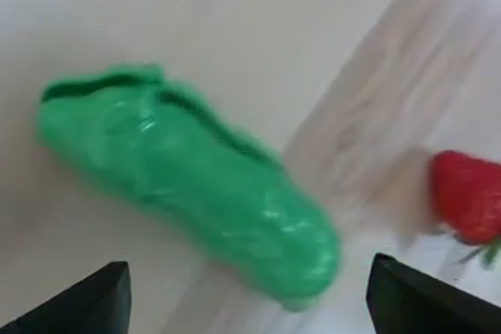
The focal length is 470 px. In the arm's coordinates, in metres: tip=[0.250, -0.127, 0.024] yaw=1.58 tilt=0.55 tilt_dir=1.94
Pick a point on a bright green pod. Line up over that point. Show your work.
Bright green pod: pixel (186, 201)
Where the gripper would land: (186, 250)
Offset right in the picture ~ -0.011 m
Offset up in the picture ~ 0.019 m
Picture right, in the arm's axes = (cos(yaw), sin(yaw)) = (cos(1.58), sin(1.58)) = (-0.009, 1.000)
Picture up, in the arm's axes = (-sin(yaw), cos(yaw)) = (-1.000, -0.009)
Move = offset right * picture right + offset up * picture up = -0.011 * (-0.009, 1.000) + 0.019 * (-1.000, -0.009) = (-0.019, -0.011) m
Goal = tip + move = (0.250, -0.127) + (-0.019, -0.011) = (0.231, -0.138) m
Length of the move = sqrt((-0.019)**2 + (-0.011)**2) = 0.022 m
Already lined up (within 0.02 m)? 0.022 >= 0.02, so no
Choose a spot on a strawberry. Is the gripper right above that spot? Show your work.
Strawberry: pixel (482, 199)
Where the gripper would land: (186, 250)
Offset right in the picture ~ 0.097 m
Offset up in the picture ~ 0.010 m
Picture right, in the arm's axes = (cos(yaw), sin(yaw)) = (cos(1.58), sin(1.58)) = (-0.009, 1.000)
Picture up, in the arm's axes = (-sin(yaw), cos(yaw)) = (-1.000, -0.009)
Move = offset right * picture right + offset up * picture up = 0.097 * (-0.009, 1.000) + 0.010 * (-1.000, -0.009) = (-0.011, 0.097) m
Goal = tip + move = (0.250, -0.127) + (-0.011, 0.097) = (0.239, -0.030) m
Length of the move = sqrt((-0.011)**2 + 0.097**2) = 0.098 m
Lined up (within 0.02 m)? 0.098 >= 0.02, so no
